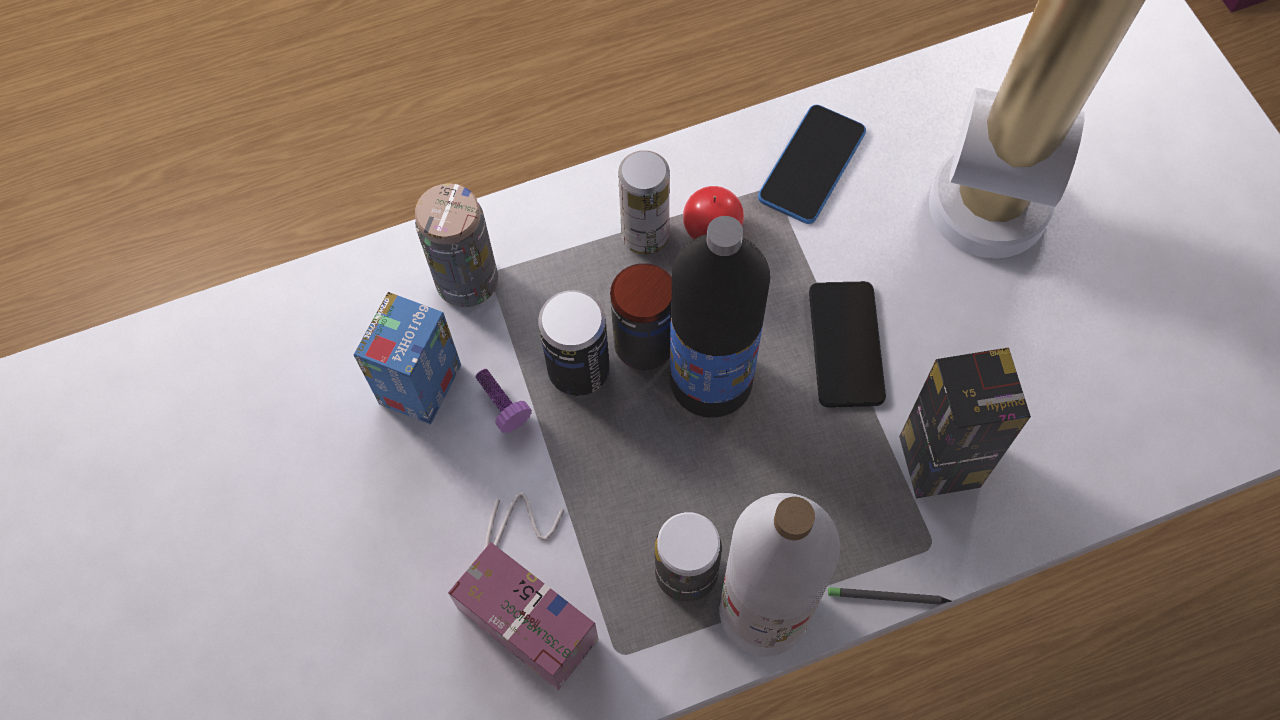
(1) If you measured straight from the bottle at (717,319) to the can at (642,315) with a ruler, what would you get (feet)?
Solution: about 0.5 ft
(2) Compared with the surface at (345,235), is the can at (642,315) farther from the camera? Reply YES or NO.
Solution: NO
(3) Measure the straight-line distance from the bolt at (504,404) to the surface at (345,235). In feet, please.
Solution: about 3.6 ft
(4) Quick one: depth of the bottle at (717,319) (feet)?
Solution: about 3.7 ft
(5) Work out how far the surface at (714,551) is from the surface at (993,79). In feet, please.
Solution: about 2.3 ft
